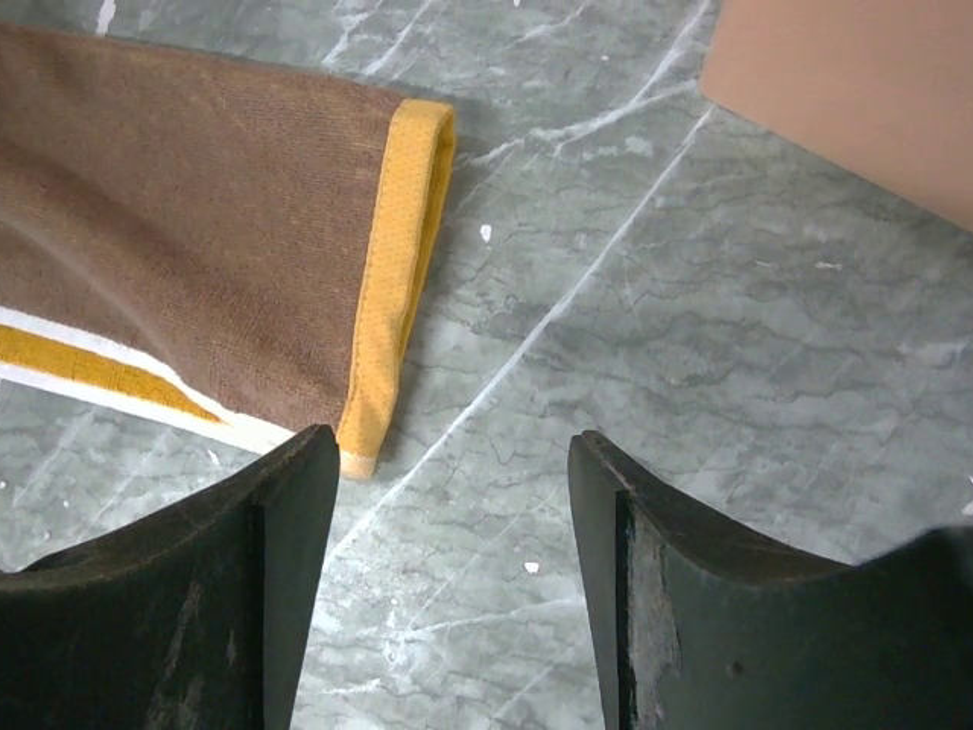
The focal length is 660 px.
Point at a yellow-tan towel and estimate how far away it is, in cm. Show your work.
Position in the image: (145, 213)
Edges: (89, 401), (166, 48)
Span in pixels = √((166 - 89)² + (401 - 48)²) = 361 px
True span ≈ 12.8 cm
Distance from the camera = focal length × true span / span in pixels = 660 × 12.8 / 361 = 23.4 cm
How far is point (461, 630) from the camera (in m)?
0.215
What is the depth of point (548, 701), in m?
0.209
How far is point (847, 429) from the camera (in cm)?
19.3
